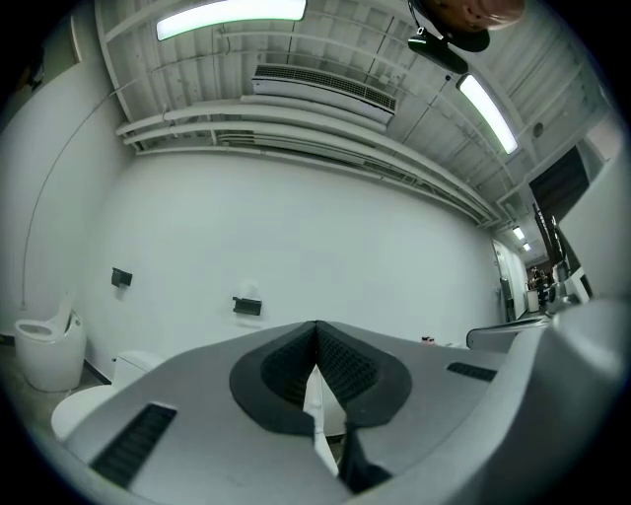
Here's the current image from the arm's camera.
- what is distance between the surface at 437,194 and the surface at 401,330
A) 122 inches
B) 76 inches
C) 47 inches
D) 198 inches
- B
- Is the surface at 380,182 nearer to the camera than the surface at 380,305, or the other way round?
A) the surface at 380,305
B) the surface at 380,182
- A
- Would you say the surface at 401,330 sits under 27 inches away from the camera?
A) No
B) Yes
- A
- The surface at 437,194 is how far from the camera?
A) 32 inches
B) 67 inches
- B
